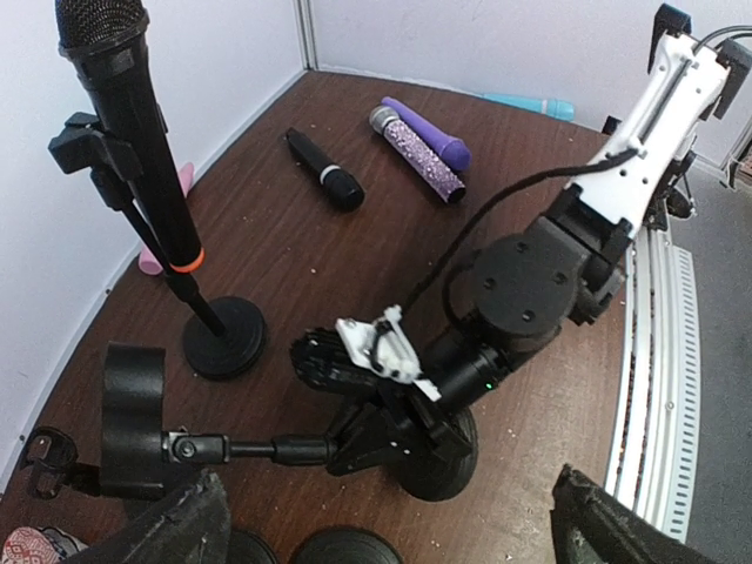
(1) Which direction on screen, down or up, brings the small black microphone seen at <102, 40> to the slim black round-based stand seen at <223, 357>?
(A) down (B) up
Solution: (A)
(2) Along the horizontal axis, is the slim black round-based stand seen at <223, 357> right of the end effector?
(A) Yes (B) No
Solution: (B)
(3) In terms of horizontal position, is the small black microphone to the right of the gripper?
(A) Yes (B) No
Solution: (B)
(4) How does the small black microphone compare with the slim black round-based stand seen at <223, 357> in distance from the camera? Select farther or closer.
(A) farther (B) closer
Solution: (B)
